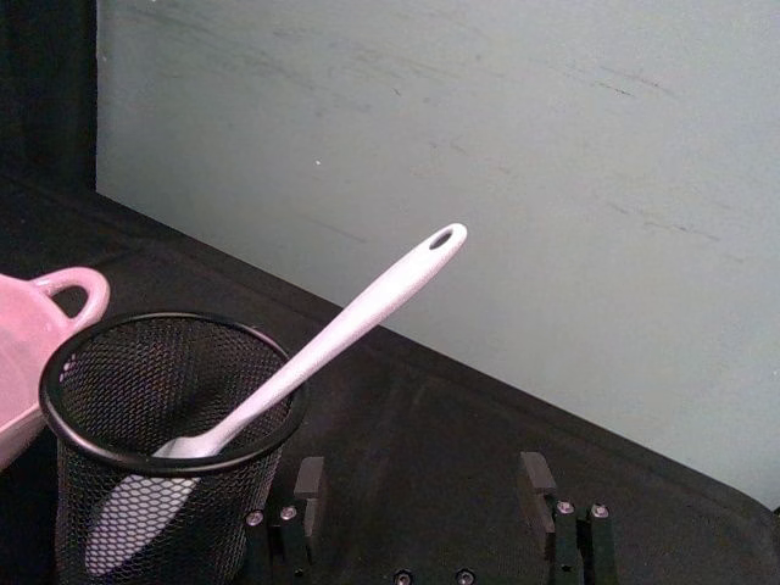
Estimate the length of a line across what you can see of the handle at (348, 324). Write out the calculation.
Actual size ≈ 13.4 cm
Opposite edges: (211, 439), (465, 228)
Apparent size = √((465 − 211)² + (439 − 228)²) = 330 px
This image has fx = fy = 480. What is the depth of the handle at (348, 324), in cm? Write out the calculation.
Depth = focal length × actual size ÷ apparent size = 480 × 13.4 ÷ 330 = 19.5 cm
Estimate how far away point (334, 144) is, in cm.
72.1
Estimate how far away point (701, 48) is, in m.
0.55
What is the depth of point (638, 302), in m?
0.67
